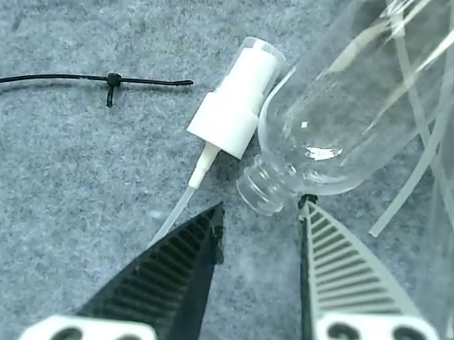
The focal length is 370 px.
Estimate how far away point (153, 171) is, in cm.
15.8
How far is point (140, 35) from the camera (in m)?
0.163
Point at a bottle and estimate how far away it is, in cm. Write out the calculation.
Location: (336, 119)
Opposite edges: (252, 207), (452, 0)
Size in pixels = √((452 - 252)² + (207 - 0)²) = 288 px
True size ≈ 9.9 cm
Depth = focal length × true size / size in pixels = 370 × 9.9 / 288 = 12.7 cm
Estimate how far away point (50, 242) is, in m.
0.167
